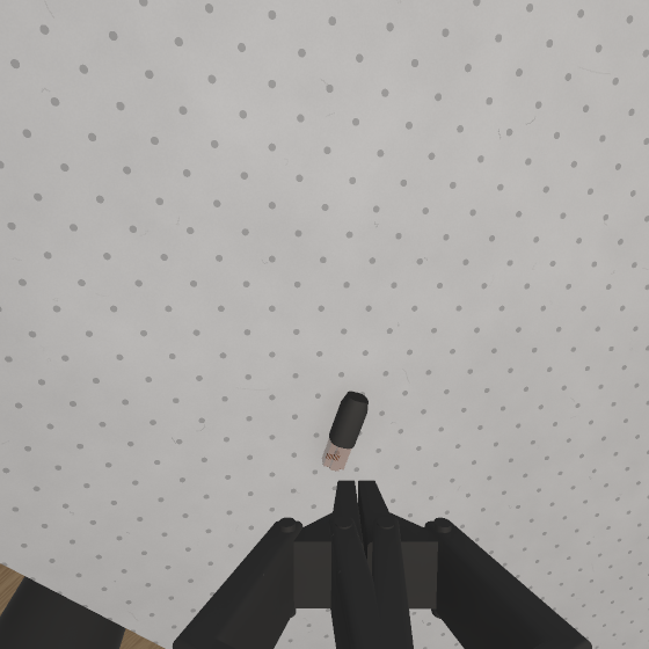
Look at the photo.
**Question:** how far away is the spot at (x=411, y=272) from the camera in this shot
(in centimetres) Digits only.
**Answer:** 20.2

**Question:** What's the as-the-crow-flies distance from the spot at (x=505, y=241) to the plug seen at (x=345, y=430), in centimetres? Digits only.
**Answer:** 12.4

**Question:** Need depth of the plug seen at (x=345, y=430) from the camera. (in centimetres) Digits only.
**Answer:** 20.8

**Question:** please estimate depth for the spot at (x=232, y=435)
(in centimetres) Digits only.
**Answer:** 21.6

